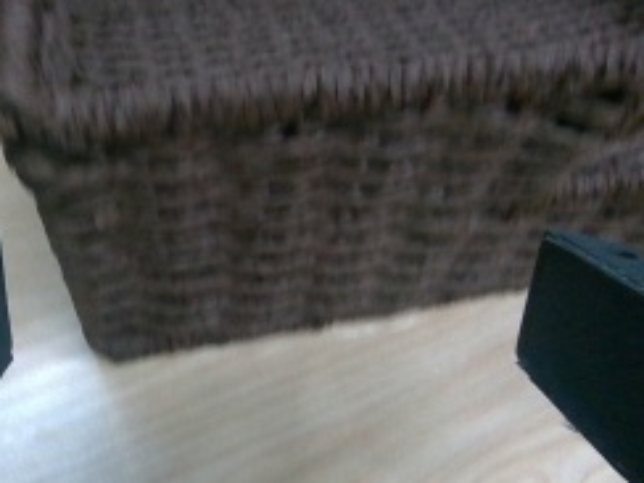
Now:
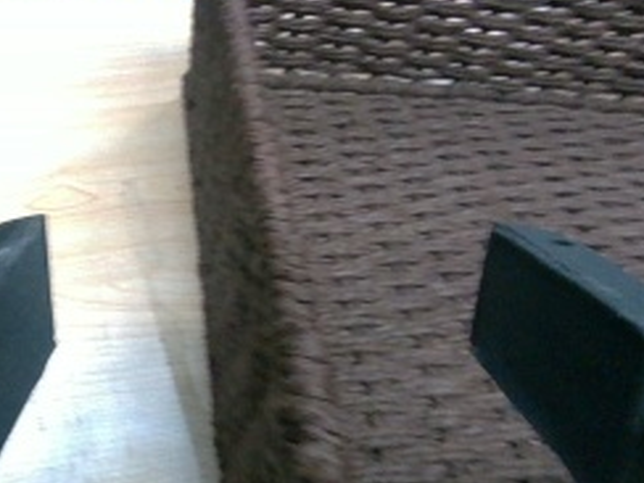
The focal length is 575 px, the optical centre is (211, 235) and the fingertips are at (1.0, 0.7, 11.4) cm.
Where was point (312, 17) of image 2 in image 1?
out of view
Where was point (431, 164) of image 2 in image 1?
[272, 27]
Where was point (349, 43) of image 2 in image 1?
out of view
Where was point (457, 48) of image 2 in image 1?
out of view
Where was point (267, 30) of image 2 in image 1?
out of view
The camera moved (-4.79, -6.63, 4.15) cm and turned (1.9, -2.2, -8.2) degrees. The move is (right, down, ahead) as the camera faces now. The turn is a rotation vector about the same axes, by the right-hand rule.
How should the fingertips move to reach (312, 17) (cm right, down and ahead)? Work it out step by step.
In image 1: out of view, so can't triangulate
Depth by eye: about 29.0 cm
Right of the camera = (x - centre x) * depth / focal length = (312 - 211) * 29.0 / 575 = 5.1 cm
Down from the camera = (y - centre y) * depth / focal length = (17 - 235) * 29.0 / 575 = -11.0 cm
Offset = (right, down, depth) - fingertips = (5.1, -11.0, 29.0) - (1.0, 0.7, 11.4) = (4.1, -11.7, 17.6) cm
Would closing now pinch that exact spot? no
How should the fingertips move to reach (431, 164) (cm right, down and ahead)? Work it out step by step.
In image 1: (272, 27)
Lens distortion: small
With the camera's turn undone = (272, 27) rotated by (-1.9, 2.2, 8.2) degrees = (321, 59)
Shift in x = 321 - 431 = -110 px
Pixels from centre = 321 - 211 = 110 px
Depth = (focal length * move right - pixels from centre * move ahead) / shift = (575 * (-4.79) - 110 * 4.15) / (-110) = (-2754.25 - 456.5) / (-110) = -3210.75 / (-110) = 29.2 cm
Right of the camera = (x - centre x) * depth / focal length = (431 - 211) * 29.2 / 575 = 11.2 cm
Down from the camera = (y - centre y) * depth / focal length = (164 - 235) * 29.2 / 575 = -3.6 cm
Offset = (right, down, depth) - fingertips = (11.2, -3.6, 29.2) - (1.0, 0.7, 11.4) = (10.2, -4.3, 17.8) cm
Would closing now pinch that exact spot? no
